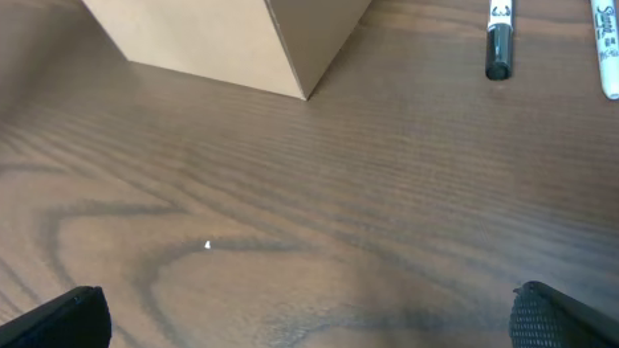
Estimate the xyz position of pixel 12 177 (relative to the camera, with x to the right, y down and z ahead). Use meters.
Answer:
(-0.232, 0.003, 0.332)

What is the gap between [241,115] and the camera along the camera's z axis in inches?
12.01

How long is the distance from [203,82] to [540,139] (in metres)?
0.240

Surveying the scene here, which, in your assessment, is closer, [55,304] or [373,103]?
[55,304]

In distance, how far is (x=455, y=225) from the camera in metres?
0.219

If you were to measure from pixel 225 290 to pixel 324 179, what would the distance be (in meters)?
0.083

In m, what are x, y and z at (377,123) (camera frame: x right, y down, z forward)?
(0.042, -0.032, 0.270)

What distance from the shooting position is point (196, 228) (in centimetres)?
26.0

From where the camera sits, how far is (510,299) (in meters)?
0.193

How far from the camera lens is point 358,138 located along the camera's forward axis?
267mm

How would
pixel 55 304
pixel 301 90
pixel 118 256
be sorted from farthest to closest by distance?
pixel 301 90 → pixel 118 256 → pixel 55 304

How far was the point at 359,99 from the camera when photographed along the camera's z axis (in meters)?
0.285

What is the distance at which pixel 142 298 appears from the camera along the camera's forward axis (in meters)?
0.242

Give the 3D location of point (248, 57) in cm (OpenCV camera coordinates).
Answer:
(-4.1, -7.8, 28.4)

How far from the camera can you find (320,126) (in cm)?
28.1

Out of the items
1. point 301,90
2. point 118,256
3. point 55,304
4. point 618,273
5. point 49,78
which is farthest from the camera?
point 49,78

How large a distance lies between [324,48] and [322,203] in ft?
0.378

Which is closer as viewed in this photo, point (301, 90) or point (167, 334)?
point (167, 334)

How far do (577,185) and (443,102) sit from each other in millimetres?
88

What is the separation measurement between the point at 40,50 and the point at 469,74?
424mm

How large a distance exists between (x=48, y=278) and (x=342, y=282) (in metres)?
0.186

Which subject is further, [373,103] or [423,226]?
[373,103]

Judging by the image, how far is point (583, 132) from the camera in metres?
0.230
